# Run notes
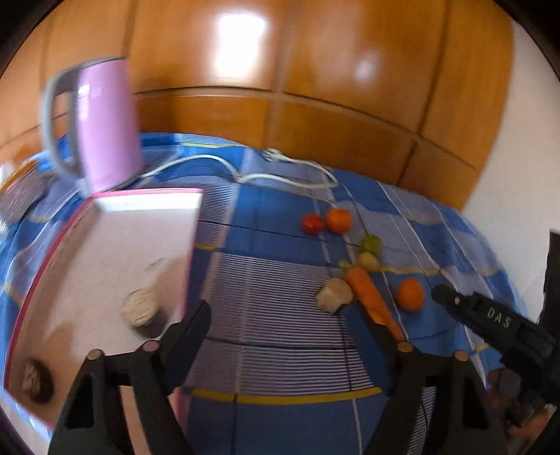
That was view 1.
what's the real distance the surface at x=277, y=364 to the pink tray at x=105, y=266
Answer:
20.7 cm.
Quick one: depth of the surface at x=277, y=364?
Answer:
15.5 cm.
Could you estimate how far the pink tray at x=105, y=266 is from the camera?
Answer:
18.2 cm.
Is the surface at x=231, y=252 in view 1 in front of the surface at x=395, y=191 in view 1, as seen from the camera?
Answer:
Yes.
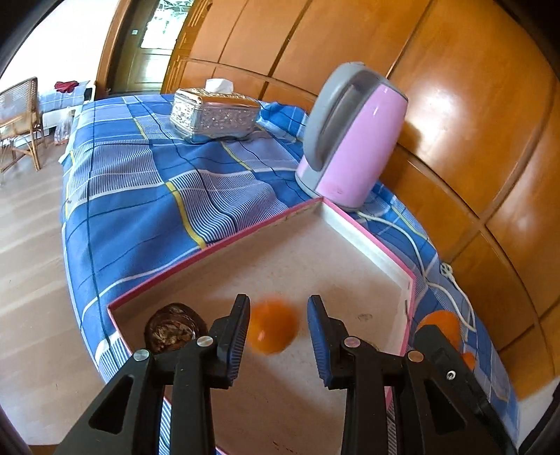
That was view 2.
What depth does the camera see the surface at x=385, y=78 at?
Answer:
22.3 cm.
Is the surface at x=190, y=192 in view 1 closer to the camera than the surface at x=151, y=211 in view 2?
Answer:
No.
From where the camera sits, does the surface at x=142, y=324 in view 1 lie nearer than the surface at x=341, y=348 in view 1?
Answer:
Yes.
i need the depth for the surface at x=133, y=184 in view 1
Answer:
30.8 cm.
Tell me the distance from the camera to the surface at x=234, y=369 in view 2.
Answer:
7.1 cm.
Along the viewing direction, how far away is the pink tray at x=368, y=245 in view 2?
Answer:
29.2 cm.
